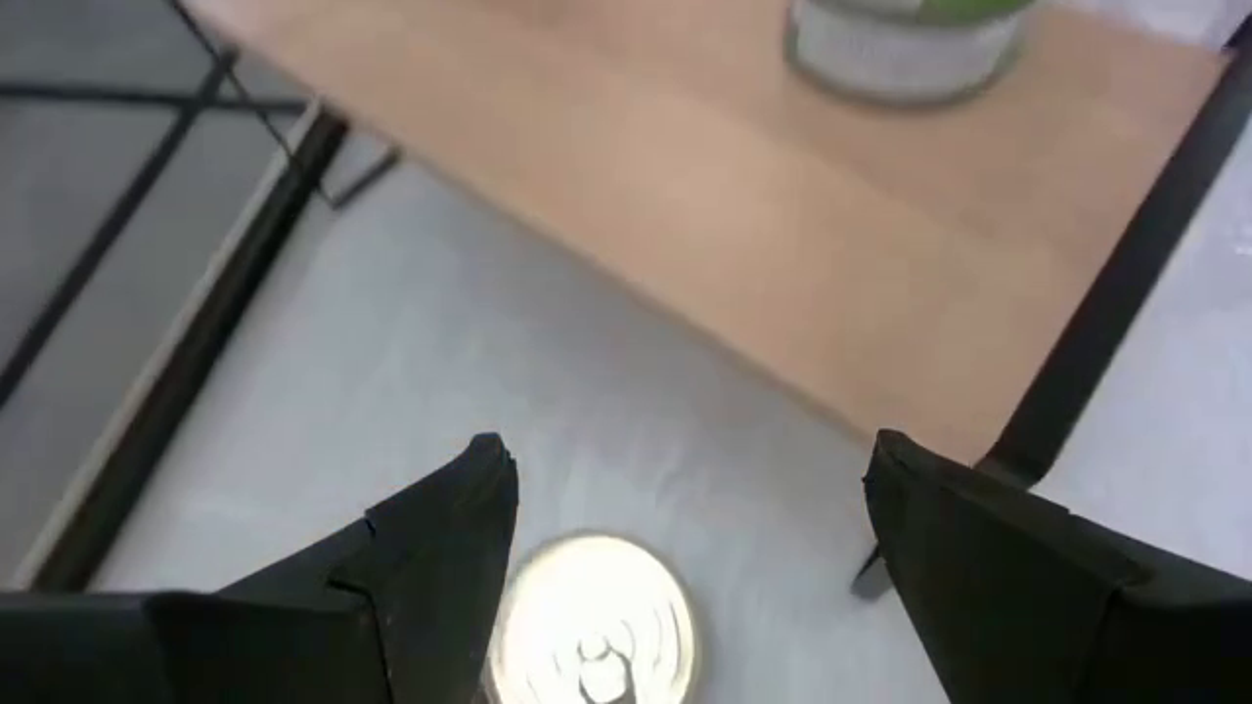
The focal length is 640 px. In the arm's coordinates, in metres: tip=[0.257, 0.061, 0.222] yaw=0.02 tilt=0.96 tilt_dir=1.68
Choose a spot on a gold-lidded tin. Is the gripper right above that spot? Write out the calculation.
Gold-lidded tin: pixel (593, 638)
Where the gripper would land: (718, 667)
Error right in the picture: about -0.047 m
Error up in the picture: about 0.004 m
Picture right, in the arm's axes = (cos(yaw), sin(yaw)) = (cos(0.02), sin(0.02)) = (1.000, 0.020)
Picture up, in the arm's axes = (-sin(yaw), cos(yaw)) = (-0.020, 1.000)
Move = error right * picture right + error up * picture up = -0.047 * (1.000, 0.020) + 0.004 * (-0.020, 1.000) = (-0.047, 0.003) m
Target = tip + move = (0.257, 0.061) + (-0.047, 0.003) = (0.210, 0.064) m
Length of the move = sqrt((-0.047)^2 + 0.003^2) = 0.047 m
Lined up (within 0.02 m)? 0.047 >= 0.02, so no
